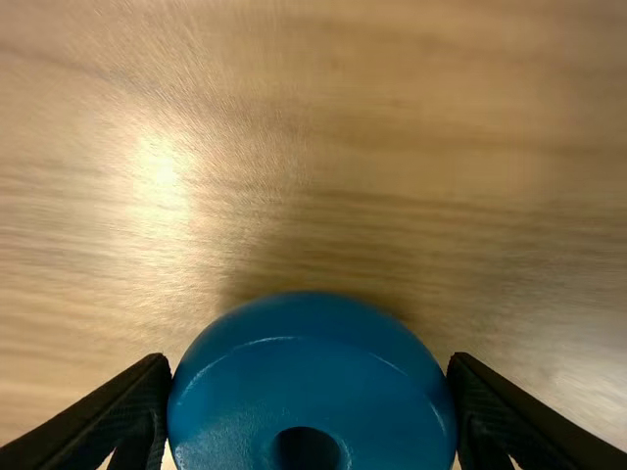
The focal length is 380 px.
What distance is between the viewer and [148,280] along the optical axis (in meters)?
0.112

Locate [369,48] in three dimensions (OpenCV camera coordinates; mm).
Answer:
(14, -43, 86)

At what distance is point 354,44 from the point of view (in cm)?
8.6

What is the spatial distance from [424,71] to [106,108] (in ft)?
0.260

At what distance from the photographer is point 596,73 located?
0.083 m

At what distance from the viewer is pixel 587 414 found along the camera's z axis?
0.367 feet

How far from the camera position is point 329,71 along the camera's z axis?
0.089 m

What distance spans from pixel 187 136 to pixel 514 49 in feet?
0.260

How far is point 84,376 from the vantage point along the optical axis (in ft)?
0.417

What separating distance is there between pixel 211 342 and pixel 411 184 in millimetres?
61

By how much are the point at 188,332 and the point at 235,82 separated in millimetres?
74

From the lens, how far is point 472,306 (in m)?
0.104

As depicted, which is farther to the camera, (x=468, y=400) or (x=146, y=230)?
(x=146, y=230)

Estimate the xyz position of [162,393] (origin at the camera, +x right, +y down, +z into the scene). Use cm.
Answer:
(-2.8, 3.0, 7.3)

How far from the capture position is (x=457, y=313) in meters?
0.106

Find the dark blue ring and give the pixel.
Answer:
(313, 387)
